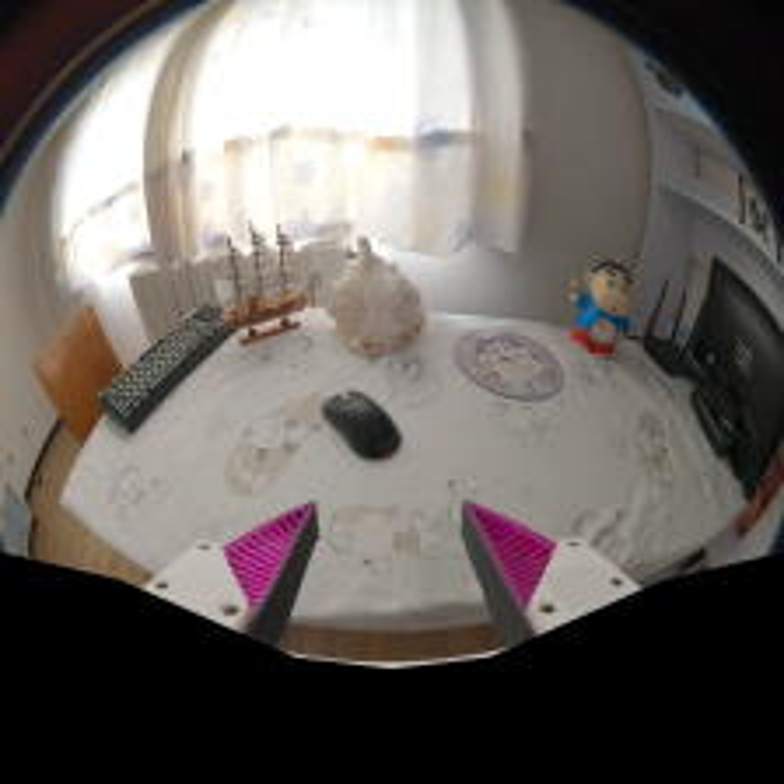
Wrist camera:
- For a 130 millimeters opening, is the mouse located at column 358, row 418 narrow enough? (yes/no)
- yes
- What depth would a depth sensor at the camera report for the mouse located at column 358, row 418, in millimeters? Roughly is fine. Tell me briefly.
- The mouse located at column 358, row 418 sits 402 millimeters from the camera.
